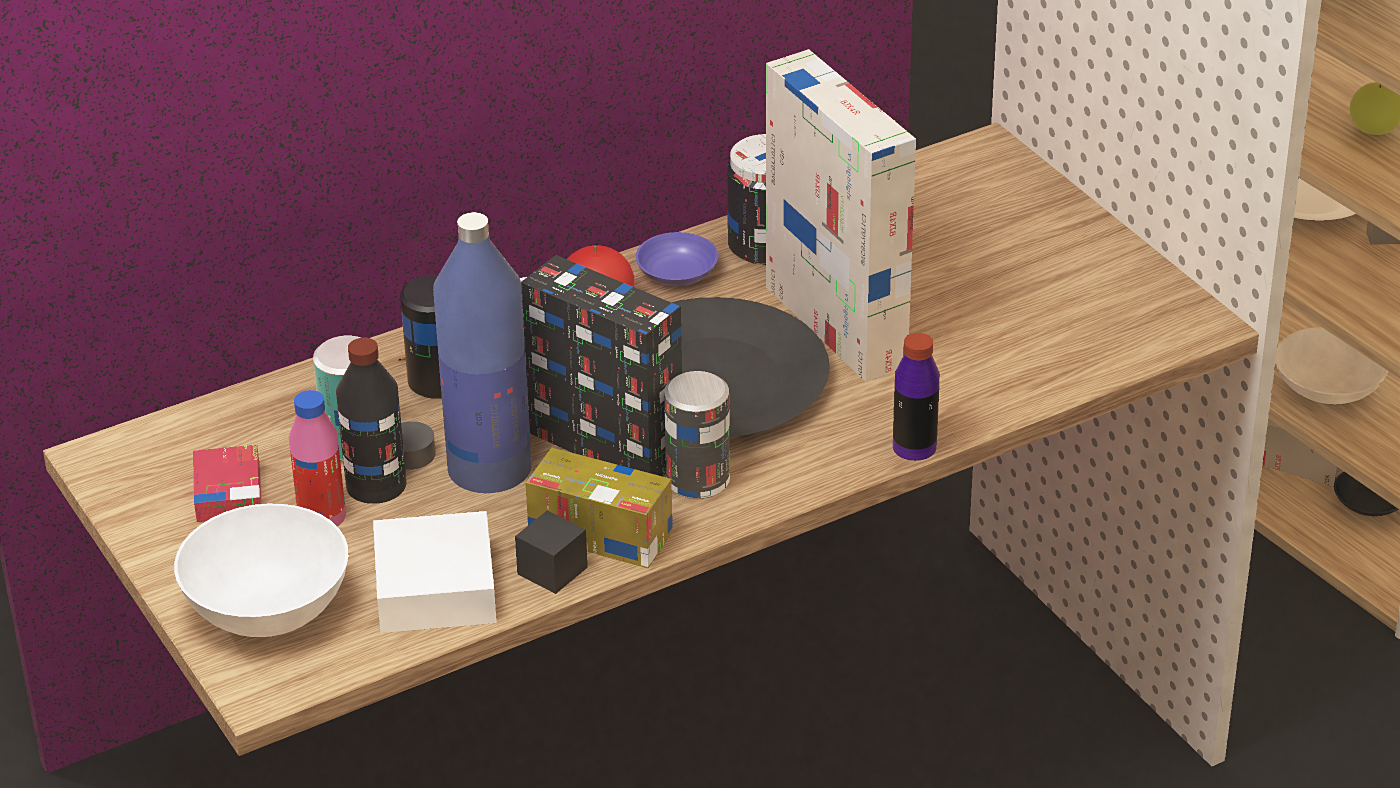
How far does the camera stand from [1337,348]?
4.102 meters

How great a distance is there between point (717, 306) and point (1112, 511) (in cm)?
66.6

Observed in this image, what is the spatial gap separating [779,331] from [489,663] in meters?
0.787

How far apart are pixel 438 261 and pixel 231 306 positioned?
0.876 ft

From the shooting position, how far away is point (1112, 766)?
3.806m

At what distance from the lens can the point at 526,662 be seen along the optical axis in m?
3.968

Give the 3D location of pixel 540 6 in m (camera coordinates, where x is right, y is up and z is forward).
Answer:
(-0.184, 0.448, 3.581)

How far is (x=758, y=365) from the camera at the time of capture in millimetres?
3368

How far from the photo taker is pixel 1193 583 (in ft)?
12.147

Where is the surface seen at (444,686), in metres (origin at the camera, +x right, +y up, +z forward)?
(-0.324, -0.371, 3.934)

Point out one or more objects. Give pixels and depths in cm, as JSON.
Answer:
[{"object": "block", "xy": [551, 552], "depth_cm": 305.4}]

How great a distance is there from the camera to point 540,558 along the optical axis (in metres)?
3.066

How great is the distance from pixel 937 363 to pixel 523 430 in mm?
483

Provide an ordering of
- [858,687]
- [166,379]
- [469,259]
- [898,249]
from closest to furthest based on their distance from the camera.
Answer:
[469,259], [898,249], [166,379], [858,687]

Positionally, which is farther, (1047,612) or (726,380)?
(1047,612)

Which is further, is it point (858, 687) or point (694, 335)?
point (858, 687)

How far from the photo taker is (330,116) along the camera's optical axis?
11.514 feet

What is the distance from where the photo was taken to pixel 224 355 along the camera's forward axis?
3.614 metres
